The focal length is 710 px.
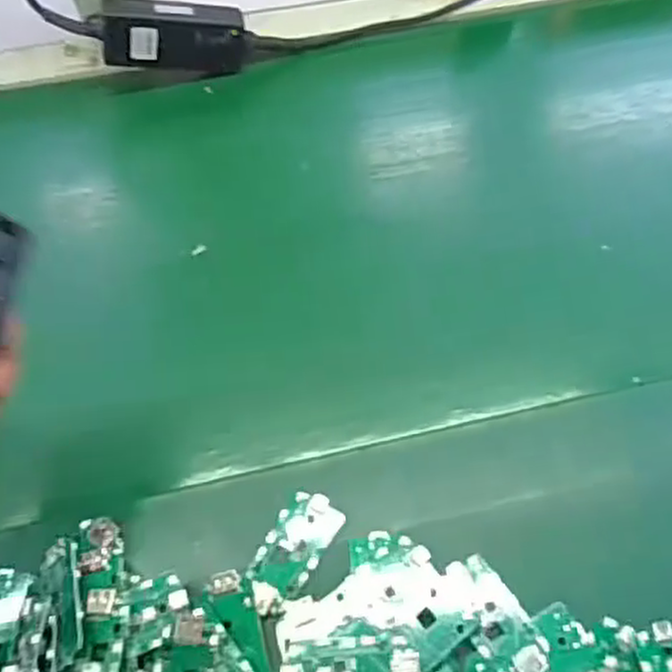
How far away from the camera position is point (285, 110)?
2.227 feet

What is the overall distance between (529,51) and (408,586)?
1.768ft

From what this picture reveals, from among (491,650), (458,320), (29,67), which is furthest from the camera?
(458,320)

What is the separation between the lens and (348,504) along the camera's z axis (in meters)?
0.408

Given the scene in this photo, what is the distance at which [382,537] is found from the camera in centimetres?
39.8

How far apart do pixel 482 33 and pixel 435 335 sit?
0.312 metres

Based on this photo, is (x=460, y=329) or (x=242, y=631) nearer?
(x=242, y=631)

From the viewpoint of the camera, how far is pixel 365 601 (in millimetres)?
382

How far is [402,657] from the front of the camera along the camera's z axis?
1.143ft

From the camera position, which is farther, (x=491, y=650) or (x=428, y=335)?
(x=428, y=335)

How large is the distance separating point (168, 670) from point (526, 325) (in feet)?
1.567

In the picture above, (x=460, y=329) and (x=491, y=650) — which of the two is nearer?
(x=491, y=650)

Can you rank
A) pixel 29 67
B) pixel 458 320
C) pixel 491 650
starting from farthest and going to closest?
pixel 458 320 → pixel 29 67 → pixel 491 650

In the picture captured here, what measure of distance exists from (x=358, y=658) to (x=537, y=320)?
44.2cm

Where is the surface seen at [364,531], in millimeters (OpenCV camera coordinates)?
(17, 104, 400)

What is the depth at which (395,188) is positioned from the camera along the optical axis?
2.392ft

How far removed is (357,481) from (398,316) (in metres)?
0.366

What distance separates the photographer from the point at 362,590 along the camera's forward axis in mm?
385

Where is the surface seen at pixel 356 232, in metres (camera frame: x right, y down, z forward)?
(0.023, -0.110, 0.740)

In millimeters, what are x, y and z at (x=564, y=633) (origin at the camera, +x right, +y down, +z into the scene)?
(116, 148, 371)

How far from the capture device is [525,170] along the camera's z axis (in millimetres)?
691

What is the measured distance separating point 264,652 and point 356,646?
1.90 inches

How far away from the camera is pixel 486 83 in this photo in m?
0.699
